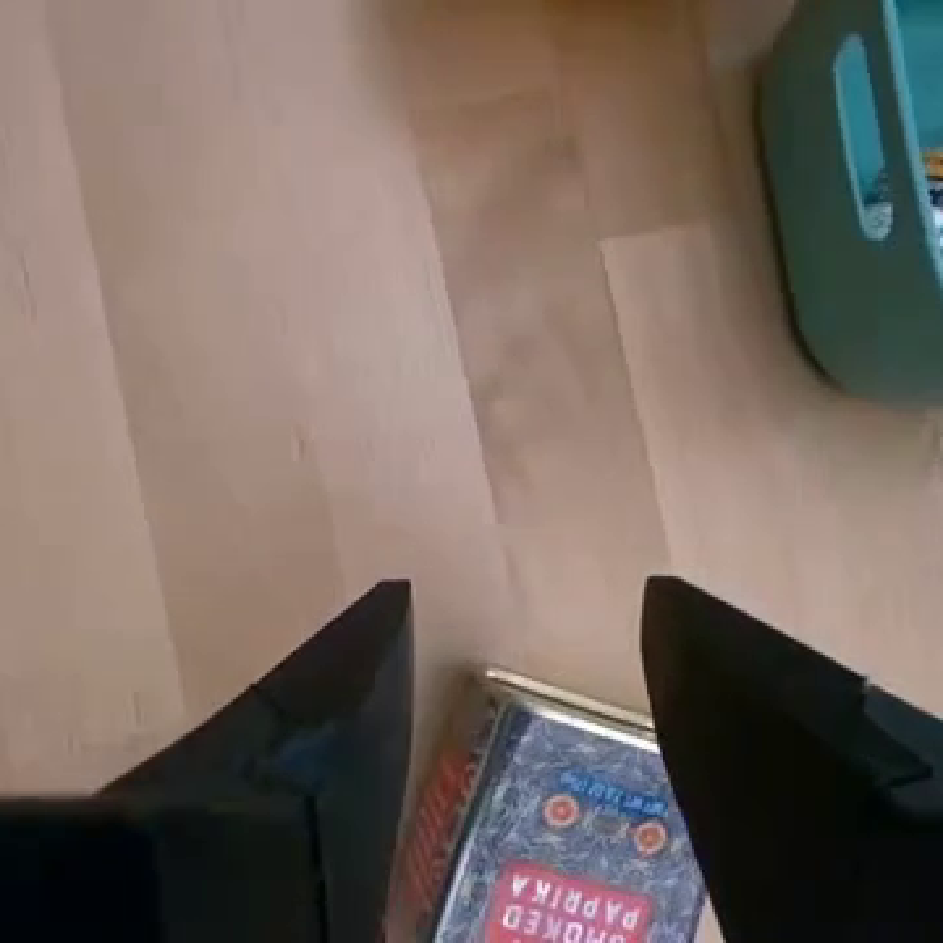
> How much space is there between your fingertips and the teal tray at <852, 263> in centimeters? Tell me briefly.
About 15.5 cm.
> what's the forward distance to the red rectangular box at <561, 847> from the fingertips along the gripper's axis
In centimeters, please. Tell me briefly.
The red rectangular box at <561, 847> is 5.3 cm ahead.
> What lateral offset do the fingertips have to make up to be aligned with the red rectangular box at <561, 847> in centimeters? Tell me briefly.
1.5 cm to the right, more or less.
